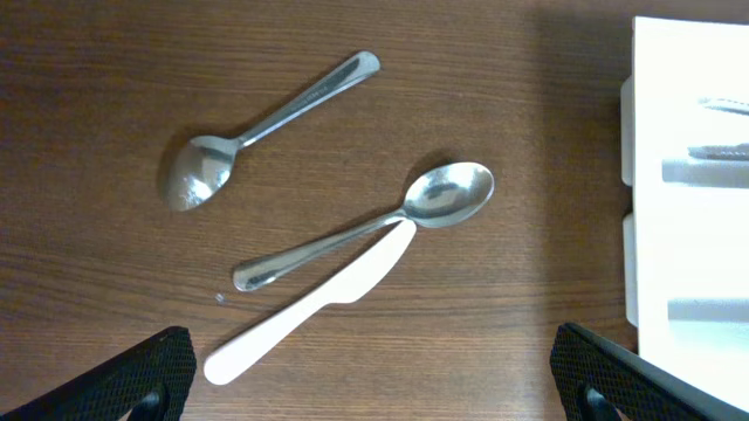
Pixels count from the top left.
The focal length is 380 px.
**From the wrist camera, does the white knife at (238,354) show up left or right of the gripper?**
left

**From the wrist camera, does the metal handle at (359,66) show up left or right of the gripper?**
left

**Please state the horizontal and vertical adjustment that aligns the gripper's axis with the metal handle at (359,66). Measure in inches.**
0.5 in left and 1.8 in up

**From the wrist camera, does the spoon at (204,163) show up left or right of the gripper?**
left

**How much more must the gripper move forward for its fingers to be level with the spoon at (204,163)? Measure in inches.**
approx. 7.0 in

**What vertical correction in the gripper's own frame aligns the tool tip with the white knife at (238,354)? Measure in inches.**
5.1 in down

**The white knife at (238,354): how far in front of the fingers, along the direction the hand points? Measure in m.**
approx. 0.118 m

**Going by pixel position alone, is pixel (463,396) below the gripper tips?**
yes

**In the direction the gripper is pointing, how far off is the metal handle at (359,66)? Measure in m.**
approx. 0.236 m

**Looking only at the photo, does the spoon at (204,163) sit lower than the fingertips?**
no

